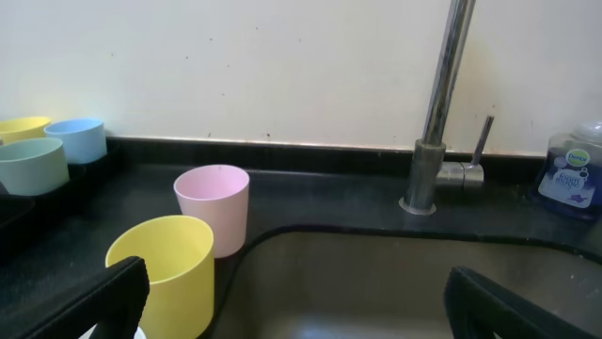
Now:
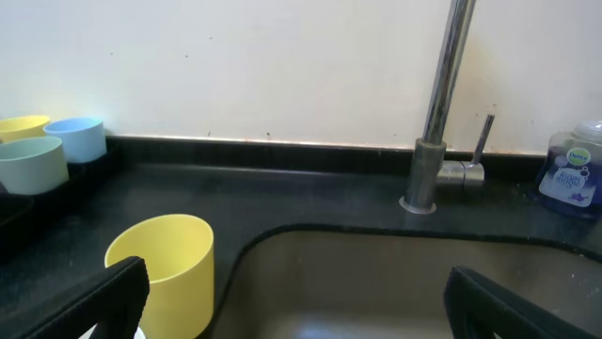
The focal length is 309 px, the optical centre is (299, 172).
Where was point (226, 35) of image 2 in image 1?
[226, 36]
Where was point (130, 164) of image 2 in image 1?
[130, 165]
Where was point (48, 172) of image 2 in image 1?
[49, 173]
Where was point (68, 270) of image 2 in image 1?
[68, 271]
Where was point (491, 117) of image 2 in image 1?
[490, 118]
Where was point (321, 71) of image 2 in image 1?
[321, 72]
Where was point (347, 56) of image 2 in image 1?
[347, 58]
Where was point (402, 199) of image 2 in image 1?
[401, 200]
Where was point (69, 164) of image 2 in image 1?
[69, 165]
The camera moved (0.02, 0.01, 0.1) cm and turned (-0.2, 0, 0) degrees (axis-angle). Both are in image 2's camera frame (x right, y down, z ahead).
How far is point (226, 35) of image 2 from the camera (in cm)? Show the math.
Match in image 1: (226, 36)
Lens distortion: small
Corrected for the turn = (226, 36) rotated by (0.2, 0, 0) degrees = (226, 35)
Parallax in x = 226 - 226 = 0 px, too small to triangulate
Depth by eye ≈ 43.9 cm
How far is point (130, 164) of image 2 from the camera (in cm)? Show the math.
Match in image 1: (130, 165)
Lens distortion: small
Corrected for the turn = (130, 165) rotated by (0.2, 0, 0) degrees = (130, 164)
Parallax in x = 130 - 130 = 0 px, too small to triangulate
Depth by eye ≈ 51.5 cm
